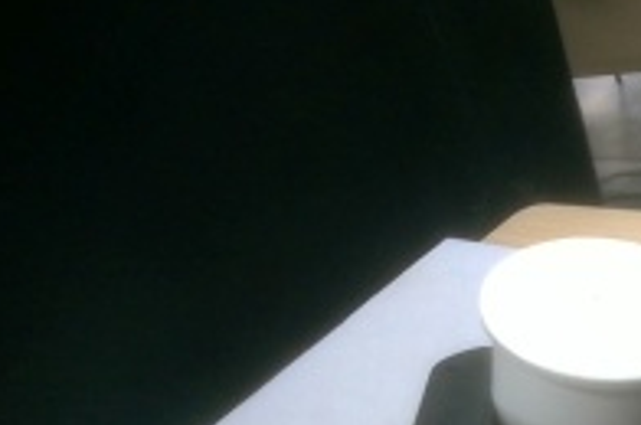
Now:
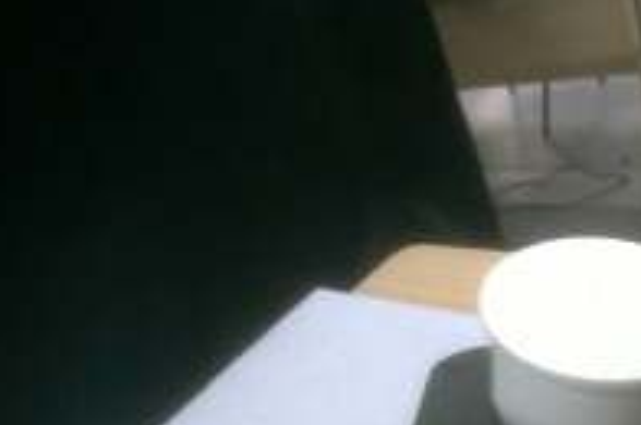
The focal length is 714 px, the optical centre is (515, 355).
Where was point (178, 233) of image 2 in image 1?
[303, 202]
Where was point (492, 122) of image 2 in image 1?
[597, 113]
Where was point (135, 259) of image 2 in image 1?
[264, 225]
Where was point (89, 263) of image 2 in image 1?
[224, 225]
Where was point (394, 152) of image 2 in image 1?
[505, 133]
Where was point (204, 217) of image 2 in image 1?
[327, 188]
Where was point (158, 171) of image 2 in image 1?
[289, 143]
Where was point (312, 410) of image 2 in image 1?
[446, 339]
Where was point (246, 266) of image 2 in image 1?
[362, 237]
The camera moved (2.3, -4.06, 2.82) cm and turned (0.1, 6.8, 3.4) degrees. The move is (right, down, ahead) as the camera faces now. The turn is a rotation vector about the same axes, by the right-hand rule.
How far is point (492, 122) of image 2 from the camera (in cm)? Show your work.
Match in image 1: (597, 113)
Lens distortion: small
Corrected for the turn = (597, 113) rotated by (-0.1, -6.8, -3.4) degrees = (498, 114)
Disparity in y = 114 - 122 = -8 px, too small to triangulate
Depth ≈ 266.5 cm
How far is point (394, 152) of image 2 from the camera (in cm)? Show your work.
Match in image 1: (505, 133)
Lens distortion: small
Corrected for the turn = (505, 133) rotated by (-0.1, -6.8, -3.4) degrees = (406, 136)
Disparity in y = 136 - 152 = -16 px
Pixels from centre = 136 - 355 = -219 px
Depth = (focal length · move down - pixels from centre · move ahead) / disparity = (714 · (-4.06) - (-219) · 2.82) / (-16) = (-2898.84 - (-617.58)) / (-16) = -2281.26 / (-16) = 142.6 cm
